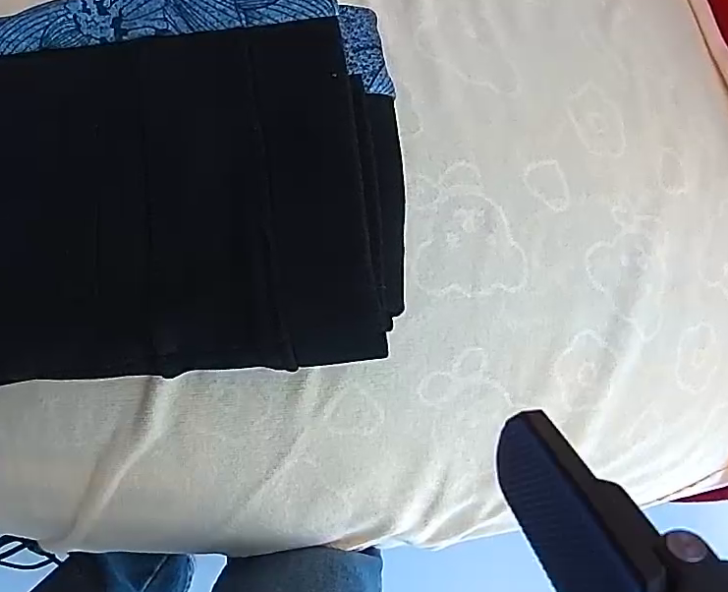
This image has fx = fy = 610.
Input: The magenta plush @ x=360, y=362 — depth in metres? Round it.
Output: No magenta plush in this image.
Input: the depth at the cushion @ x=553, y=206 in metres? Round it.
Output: 0.34 metres.
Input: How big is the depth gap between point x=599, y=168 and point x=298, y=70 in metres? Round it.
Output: 0.10 metres.
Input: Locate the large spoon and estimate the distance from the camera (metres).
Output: No large spoon visible.
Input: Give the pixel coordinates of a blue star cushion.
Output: No blue star cushion in view.
